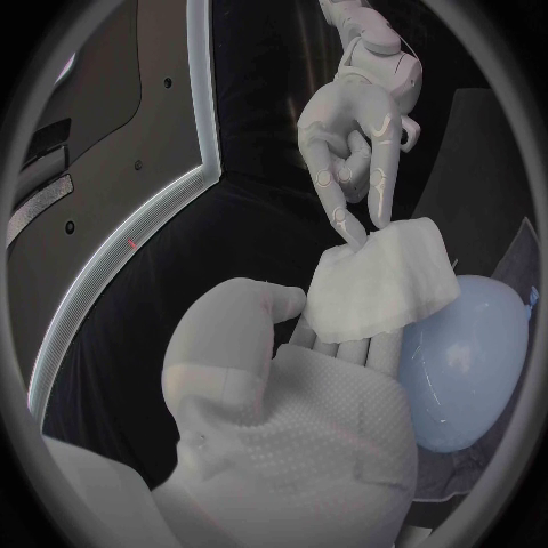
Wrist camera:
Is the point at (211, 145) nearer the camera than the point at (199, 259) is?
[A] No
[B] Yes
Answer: A
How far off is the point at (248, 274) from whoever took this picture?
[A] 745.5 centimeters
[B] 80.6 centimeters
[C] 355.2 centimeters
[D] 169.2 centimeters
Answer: B
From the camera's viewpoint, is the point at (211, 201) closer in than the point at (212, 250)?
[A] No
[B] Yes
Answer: A
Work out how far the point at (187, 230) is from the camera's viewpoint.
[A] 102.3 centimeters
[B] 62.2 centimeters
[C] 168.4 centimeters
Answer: A
